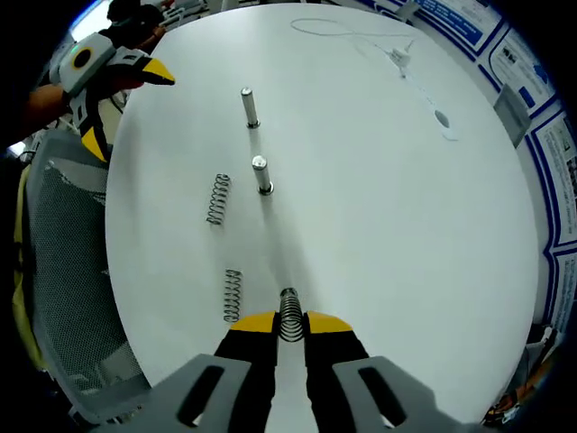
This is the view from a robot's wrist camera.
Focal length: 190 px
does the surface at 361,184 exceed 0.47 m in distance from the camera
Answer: No
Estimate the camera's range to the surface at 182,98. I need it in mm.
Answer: I'd estimate 213 mm.
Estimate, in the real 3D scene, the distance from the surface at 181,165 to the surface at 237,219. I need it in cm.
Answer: About 10.2 cm apart.
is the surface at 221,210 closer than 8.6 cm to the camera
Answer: No
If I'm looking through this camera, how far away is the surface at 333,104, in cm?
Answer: Roughly 21.8 cm.
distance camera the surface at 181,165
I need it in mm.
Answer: Close to 193 mm.
